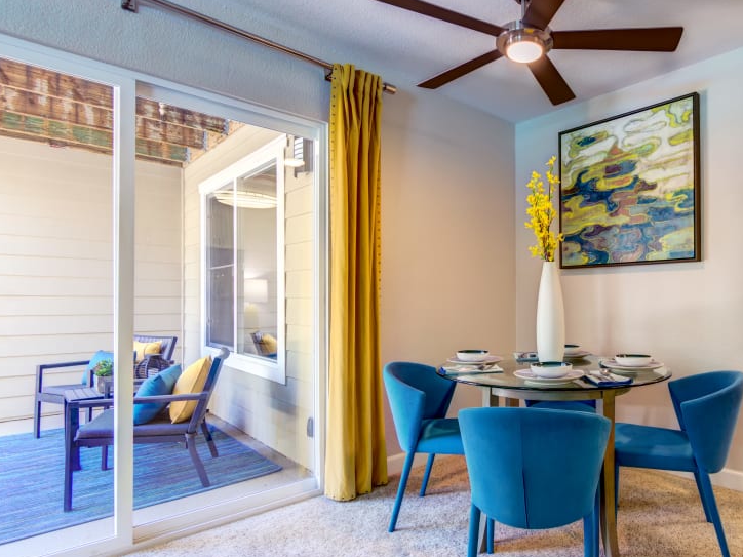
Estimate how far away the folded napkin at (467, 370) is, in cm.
224.0
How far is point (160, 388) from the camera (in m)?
2.756
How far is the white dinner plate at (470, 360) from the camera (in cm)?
242.0
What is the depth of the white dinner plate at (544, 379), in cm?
194.2
